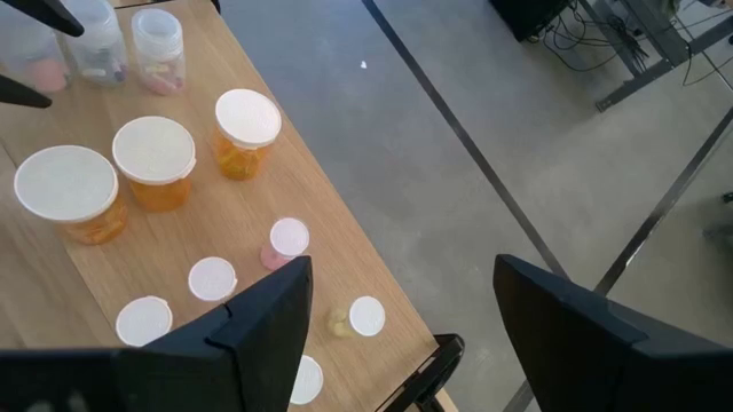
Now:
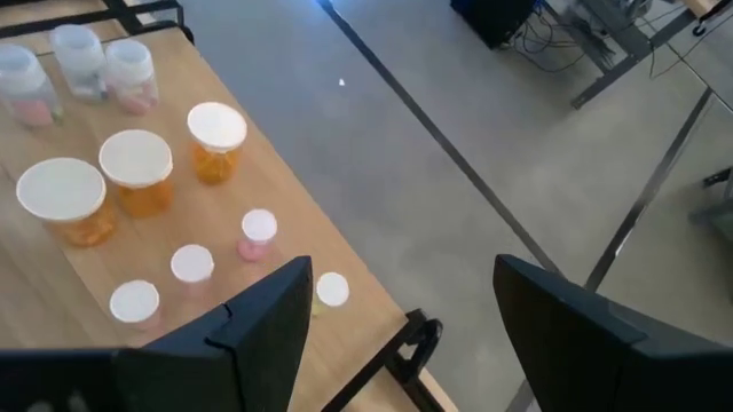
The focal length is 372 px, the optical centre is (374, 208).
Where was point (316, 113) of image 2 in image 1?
[335, 95]
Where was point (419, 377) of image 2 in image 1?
[436, 395]
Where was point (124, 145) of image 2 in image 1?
[141, 135]
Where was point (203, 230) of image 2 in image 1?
[223, 231]
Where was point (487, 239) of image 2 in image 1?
[498, 241]
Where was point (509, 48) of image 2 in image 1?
[538, 42]
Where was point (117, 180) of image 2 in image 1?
[131, 175]
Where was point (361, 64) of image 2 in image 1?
[385, 47]
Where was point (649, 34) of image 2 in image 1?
[688, 39]
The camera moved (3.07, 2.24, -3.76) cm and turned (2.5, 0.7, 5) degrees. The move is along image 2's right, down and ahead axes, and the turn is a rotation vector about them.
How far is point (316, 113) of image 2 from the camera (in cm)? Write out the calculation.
Match in image 1: (335, 95)
Lens distortion: small
Without the rotation = (335, 95) rotated by (-2.5, -0.7, -5) degrees = (322, 116)
Parallax in x = 322 - 316 = 6 px, too small to triangulate
Depth by eye ≈ 167.3 cm
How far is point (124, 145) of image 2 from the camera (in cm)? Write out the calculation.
Match in image 1: (141, 135)
Lens distortion: small
Without the rotation = (141, 135) rotated by (-2.5, -0.7, -5) degrees = (131, 172)
Parallax in y = 172 - 145 = 27 px
Pixels from centre = 172 - 208 = -36 px
Depth = (focal length · move down - pixels from centre · move ahead) / parallax = (372 · 2.24 - (-36) · (-3.76)) / 27 = (833.28 - 135.36) / 27 = 697.92 / 27 = 25.8 cm
